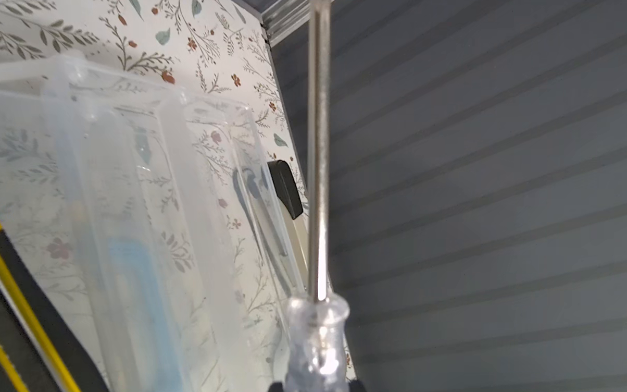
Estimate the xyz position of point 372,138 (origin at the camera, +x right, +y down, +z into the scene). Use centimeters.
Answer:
(9.4, -8.5, 56.2)

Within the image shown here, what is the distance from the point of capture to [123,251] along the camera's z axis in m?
0.274

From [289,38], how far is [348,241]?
14.32 inches

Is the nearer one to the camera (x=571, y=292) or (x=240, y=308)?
(x=240, y=308)

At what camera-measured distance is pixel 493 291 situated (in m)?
0.465

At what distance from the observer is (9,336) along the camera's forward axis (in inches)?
5.35

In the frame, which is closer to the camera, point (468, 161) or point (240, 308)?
point (240, 308)

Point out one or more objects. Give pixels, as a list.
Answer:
- clear-handled screwdriver (318, 132)

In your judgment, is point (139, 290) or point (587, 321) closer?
point (139, 290)

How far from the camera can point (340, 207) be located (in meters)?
0.590

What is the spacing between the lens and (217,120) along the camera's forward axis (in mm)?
414

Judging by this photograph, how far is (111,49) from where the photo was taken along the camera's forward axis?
1.068 ft

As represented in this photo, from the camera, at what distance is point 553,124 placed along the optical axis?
435 mm

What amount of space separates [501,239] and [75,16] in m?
0.519

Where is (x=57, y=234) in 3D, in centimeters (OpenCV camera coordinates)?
(-17.6, 2.5, 24.0)

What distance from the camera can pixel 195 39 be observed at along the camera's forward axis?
17.05 inches

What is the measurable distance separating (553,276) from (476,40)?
1.001ft

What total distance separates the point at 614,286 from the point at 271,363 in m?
0.399
